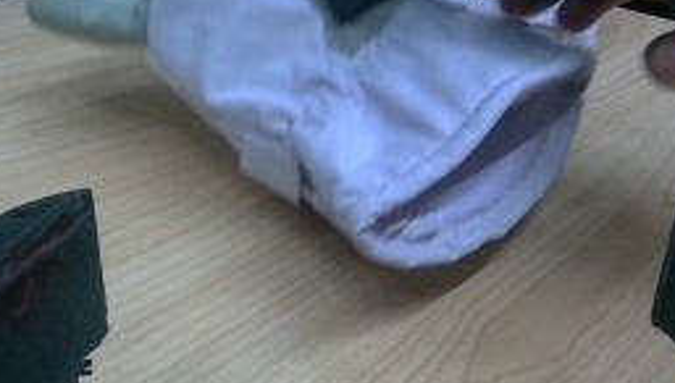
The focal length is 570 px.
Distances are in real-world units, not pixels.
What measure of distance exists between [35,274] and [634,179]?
0.237 meters

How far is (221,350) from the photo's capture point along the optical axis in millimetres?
164

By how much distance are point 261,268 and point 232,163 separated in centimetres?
7.1

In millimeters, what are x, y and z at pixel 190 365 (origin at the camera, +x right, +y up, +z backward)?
(-41, -49, -159)

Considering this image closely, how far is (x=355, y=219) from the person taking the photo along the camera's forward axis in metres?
0.163

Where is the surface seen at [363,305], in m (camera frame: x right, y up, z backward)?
(0.008, -0.036, -0.180)

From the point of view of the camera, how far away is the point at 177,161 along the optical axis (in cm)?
24.9

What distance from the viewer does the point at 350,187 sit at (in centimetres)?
16.8

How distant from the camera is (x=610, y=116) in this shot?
290mm

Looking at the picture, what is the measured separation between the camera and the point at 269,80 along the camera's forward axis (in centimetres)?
19.9

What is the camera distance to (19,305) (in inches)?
2.72

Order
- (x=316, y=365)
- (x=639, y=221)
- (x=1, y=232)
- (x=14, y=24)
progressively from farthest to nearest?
(x=14, y=24)
(x=639, y=221)
(x=316, y=365)
(x=1, y=232)

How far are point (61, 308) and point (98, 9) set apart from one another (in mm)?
216

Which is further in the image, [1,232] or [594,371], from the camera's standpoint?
[594,371]

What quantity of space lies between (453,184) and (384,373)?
2.41 inches

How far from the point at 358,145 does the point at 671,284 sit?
10.5 cm

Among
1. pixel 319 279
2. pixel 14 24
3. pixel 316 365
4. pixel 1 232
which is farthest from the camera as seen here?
pixel 14 24

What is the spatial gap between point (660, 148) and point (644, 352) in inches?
5.23

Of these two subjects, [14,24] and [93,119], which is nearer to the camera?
[93,119]

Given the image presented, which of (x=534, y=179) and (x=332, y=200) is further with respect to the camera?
(x=534, y=179)

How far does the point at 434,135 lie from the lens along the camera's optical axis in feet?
0.579

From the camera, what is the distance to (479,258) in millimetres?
200

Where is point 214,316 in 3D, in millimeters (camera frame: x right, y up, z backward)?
(-38, -39, -174)
